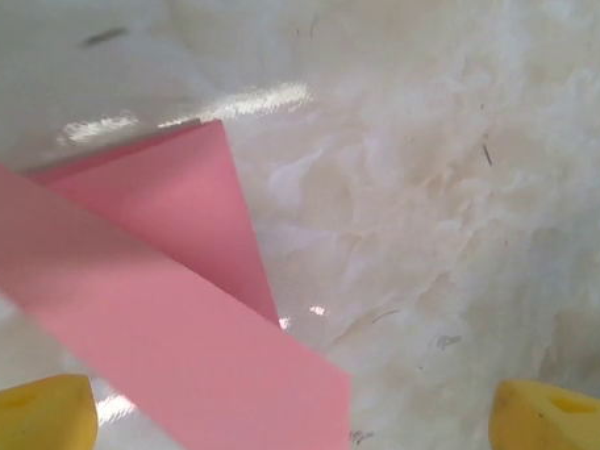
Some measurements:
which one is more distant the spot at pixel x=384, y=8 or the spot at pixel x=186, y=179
The spot at pixel x=384, y=8

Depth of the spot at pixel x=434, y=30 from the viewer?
Approx. 18 centimeters

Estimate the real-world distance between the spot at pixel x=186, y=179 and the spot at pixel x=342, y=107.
Approx. 6 centimeters

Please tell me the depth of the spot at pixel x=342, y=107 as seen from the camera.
Approx. 17 centimeters

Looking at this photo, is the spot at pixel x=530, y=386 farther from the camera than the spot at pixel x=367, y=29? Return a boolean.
False

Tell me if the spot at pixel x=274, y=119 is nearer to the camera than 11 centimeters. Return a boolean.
False

